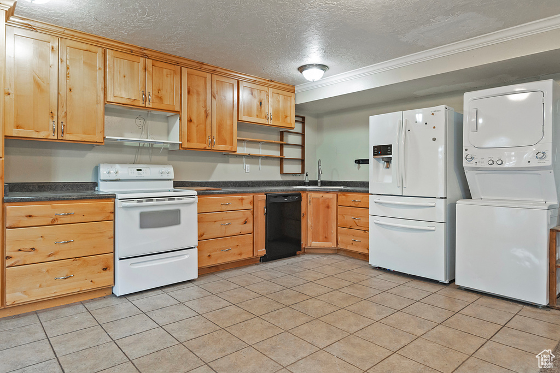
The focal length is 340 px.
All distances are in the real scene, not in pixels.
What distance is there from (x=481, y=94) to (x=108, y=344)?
3.46 m

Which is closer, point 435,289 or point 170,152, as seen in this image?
point 435,289

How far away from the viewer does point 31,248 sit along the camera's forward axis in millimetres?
2492

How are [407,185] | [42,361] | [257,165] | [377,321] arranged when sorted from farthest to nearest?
[257,165] > [407,185] > [377,321] > [42,361]

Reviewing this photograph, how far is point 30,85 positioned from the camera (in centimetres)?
272

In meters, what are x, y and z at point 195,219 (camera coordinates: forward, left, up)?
(3.31, 0.82, -0.32)

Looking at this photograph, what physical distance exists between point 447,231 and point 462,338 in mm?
1293

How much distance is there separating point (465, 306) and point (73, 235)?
3151 mm

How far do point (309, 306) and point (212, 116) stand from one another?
2.33m

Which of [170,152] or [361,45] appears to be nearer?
[361,45]

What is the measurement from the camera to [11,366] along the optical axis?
72.0 inches

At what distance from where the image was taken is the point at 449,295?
9.77ft

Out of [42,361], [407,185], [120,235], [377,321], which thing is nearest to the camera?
[42,361]

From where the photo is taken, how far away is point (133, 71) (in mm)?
3262

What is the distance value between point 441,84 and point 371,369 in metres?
3.10

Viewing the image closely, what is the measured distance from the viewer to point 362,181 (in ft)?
16.1

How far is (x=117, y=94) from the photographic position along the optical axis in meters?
3.17

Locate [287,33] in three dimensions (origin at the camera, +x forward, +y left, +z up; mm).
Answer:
(2988, -65, 1347)

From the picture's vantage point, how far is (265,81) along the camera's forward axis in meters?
4.37

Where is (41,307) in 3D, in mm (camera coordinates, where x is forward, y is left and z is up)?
(2590, 1820, -921)

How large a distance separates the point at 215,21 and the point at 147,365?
2503 mm

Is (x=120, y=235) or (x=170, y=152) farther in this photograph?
(x=170, y=152)

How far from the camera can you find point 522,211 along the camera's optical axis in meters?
2.73
